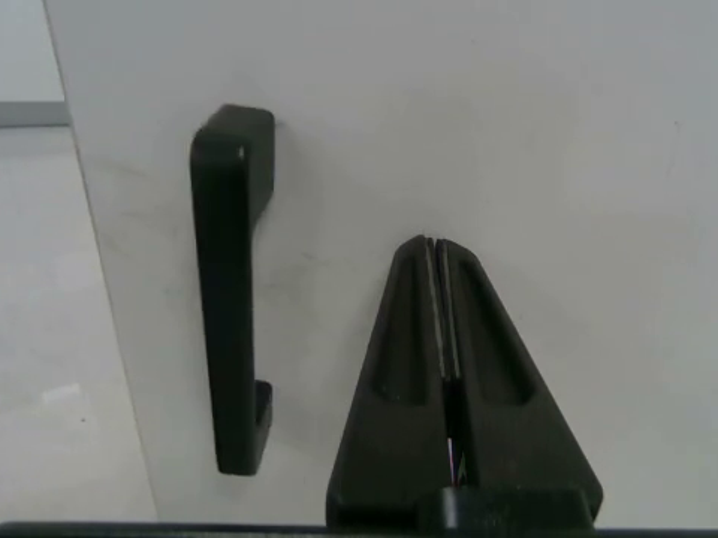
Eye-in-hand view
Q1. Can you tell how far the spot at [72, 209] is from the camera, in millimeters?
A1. 1502 millimeters

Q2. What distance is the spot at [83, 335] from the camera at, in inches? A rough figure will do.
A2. 42 inches

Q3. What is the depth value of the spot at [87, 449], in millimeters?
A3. 827 millimeters

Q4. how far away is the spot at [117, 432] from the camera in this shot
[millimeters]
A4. 859 millimeters

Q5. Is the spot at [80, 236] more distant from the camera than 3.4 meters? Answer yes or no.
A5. no

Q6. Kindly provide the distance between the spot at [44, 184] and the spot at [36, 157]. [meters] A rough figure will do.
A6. 0.24 meters

